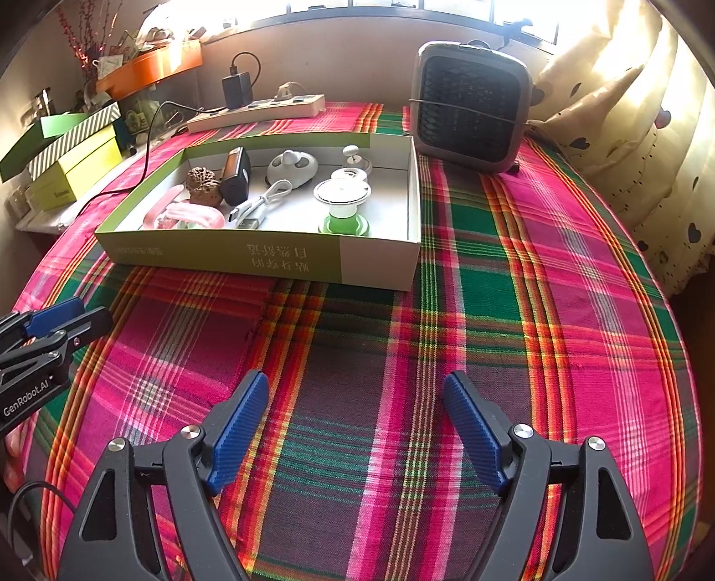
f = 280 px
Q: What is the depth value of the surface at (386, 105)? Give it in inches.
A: Around 17.2 in.
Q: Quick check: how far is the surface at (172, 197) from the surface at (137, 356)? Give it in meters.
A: Around 0.131 m.
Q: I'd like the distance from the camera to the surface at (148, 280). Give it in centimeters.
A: Around 15.9 cm.
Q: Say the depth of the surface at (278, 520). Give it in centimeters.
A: Around 7.9 cm.
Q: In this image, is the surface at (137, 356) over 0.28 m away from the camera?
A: No.
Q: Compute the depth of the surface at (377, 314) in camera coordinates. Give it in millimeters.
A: Around 142 mm.
